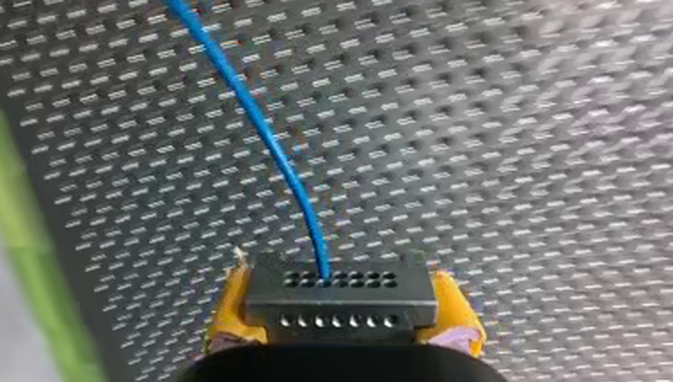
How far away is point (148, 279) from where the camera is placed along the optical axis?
417 mm

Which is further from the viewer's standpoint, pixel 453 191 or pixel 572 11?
pixel 453 191

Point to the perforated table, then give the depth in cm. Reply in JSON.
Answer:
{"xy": [531, 162], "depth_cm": 34.0}

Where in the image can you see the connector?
(341, 297)

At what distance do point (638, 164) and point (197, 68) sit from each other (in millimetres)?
278

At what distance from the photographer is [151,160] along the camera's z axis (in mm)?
366

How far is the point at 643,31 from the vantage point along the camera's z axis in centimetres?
29.7

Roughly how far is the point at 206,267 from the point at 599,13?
0.31m

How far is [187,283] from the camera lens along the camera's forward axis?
0.41 m

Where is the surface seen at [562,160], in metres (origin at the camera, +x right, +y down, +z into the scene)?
(0.141, -0.019, 0.337)

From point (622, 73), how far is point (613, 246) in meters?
0.12

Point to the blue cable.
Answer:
(269, 141)

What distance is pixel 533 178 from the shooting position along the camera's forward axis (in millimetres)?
346

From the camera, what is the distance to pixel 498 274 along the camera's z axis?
384 mm

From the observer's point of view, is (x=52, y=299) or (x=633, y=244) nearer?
(x=633, y=244)

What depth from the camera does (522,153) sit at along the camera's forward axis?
337mm

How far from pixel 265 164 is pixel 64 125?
135mm

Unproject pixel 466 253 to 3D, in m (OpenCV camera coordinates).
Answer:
(0.092, 0.044, 0.378)

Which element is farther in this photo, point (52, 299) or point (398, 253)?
point (52, 299)

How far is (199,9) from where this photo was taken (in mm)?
315
